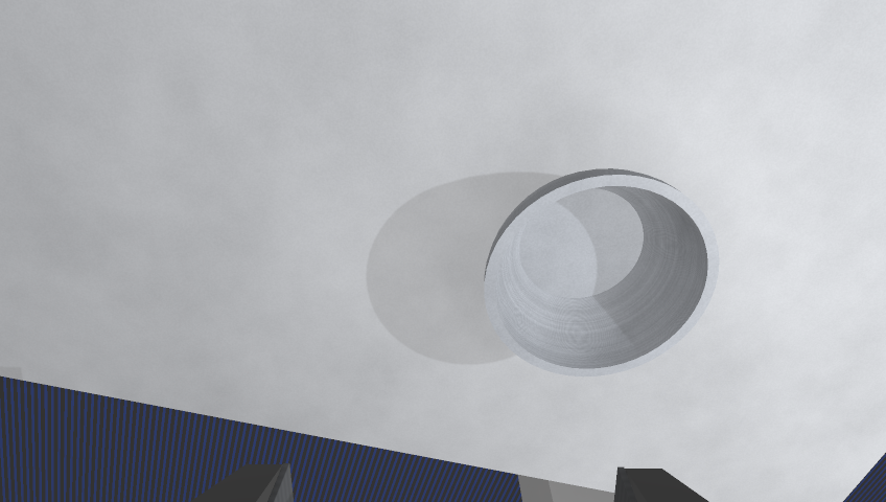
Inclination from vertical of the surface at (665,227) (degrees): 31
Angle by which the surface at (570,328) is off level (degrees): 62
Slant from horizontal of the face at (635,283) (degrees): 54
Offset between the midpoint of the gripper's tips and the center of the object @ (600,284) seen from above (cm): 6
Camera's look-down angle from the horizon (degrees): 62
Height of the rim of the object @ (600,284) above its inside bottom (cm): 3
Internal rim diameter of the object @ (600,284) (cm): 8
